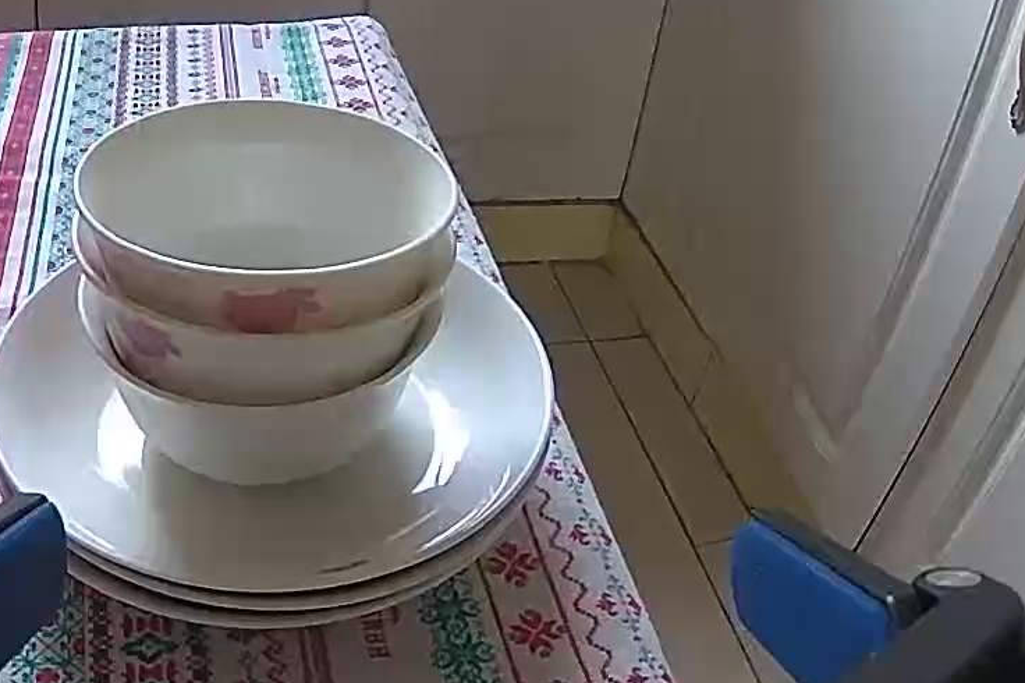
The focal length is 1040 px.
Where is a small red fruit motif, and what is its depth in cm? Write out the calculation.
Pixel: (248, 311)
Opposite edges: (224, 315), (320, 308)
Span in pixels = sqrt((320 - 224)^2 + (315 - 308)^2) = 96 px
Physical span ≈ 2.4 cm
Depth = focal length * physical span / span in pixels = 1040 * 2.4 / 96 = 26.0 cm
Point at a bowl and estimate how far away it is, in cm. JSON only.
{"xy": [248, 216], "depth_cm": 32.4}
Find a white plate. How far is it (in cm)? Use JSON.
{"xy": [457, 449], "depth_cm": 32.6}
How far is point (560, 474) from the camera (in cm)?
36.4
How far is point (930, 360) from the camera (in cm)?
78.9
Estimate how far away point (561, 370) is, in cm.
127.2
